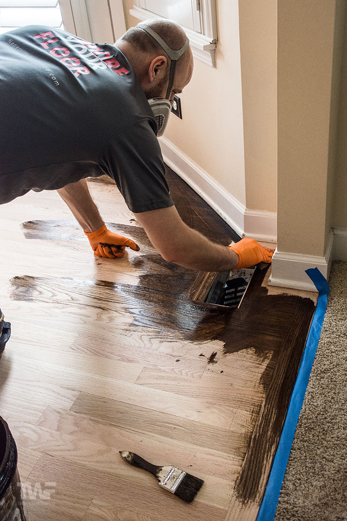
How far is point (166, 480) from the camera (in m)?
1.218
